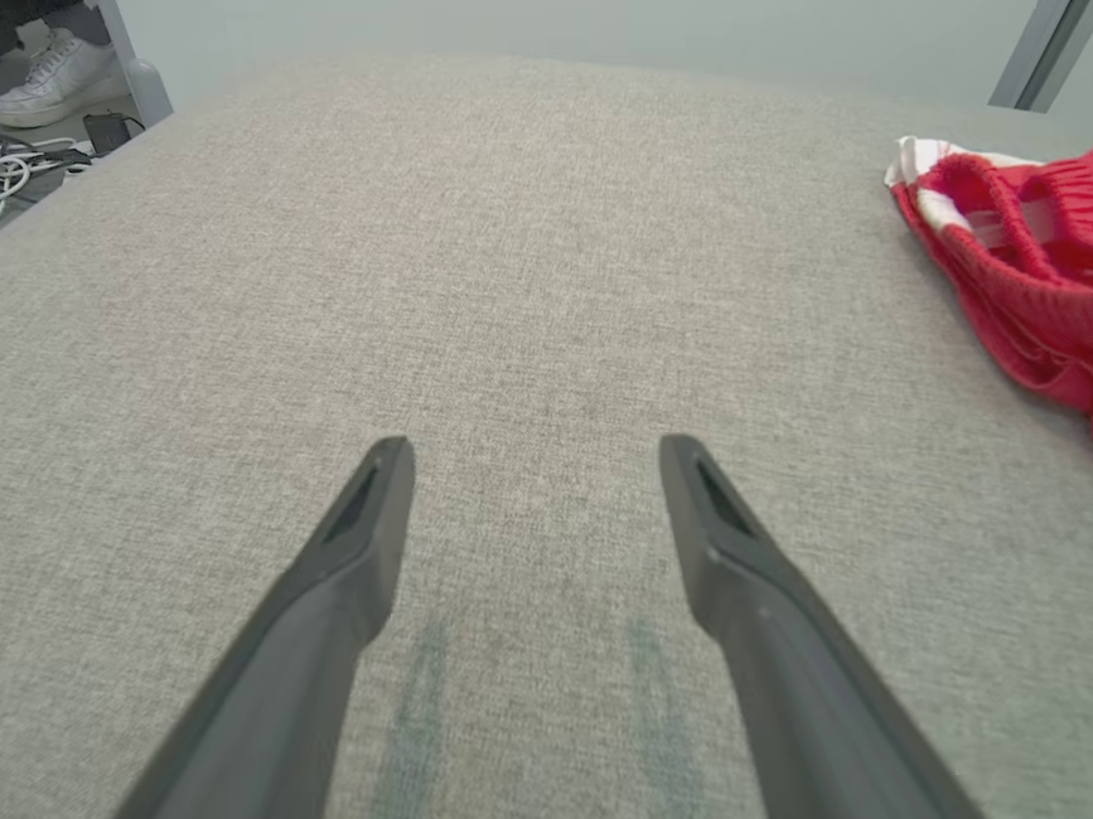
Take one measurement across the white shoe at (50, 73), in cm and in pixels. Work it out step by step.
True span ≈ 13.4 cm
Edge pixels: (41, 49), (66, 115)
Span in the image = √((66 - 41)² + (115 - 49)²) = 71 px
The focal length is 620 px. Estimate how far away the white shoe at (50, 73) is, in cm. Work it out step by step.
Depth = focal length · true span / span in the image = 620 · 13.4 / 71 = 117.0 cm
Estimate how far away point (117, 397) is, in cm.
18.2
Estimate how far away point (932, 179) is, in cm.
21.3
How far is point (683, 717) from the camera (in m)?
0.129
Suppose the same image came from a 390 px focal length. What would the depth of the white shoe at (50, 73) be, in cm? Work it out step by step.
Depth = focal length · true span / span in the image = 390 · 13.4 / 71 = 73.6 cm
